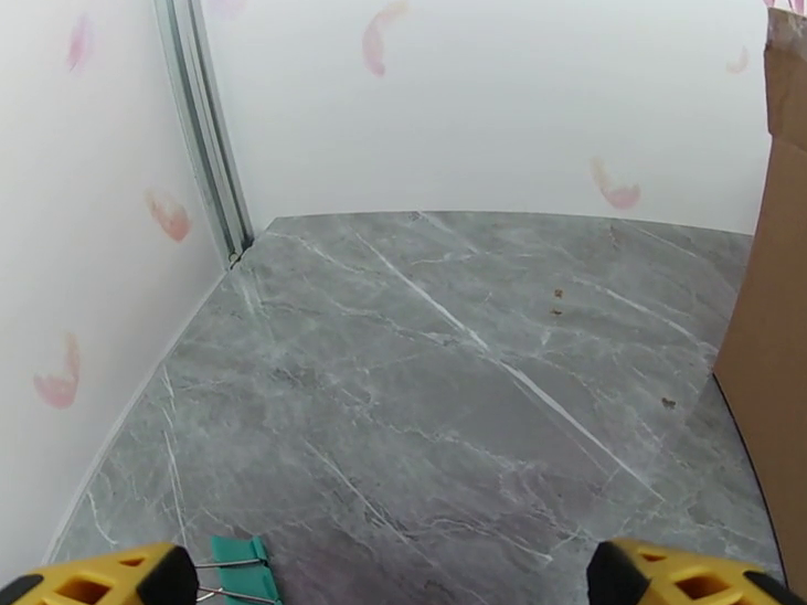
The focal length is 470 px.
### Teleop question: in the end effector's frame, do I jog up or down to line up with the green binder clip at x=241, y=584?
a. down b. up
a

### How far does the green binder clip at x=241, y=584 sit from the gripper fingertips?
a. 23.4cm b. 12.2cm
b

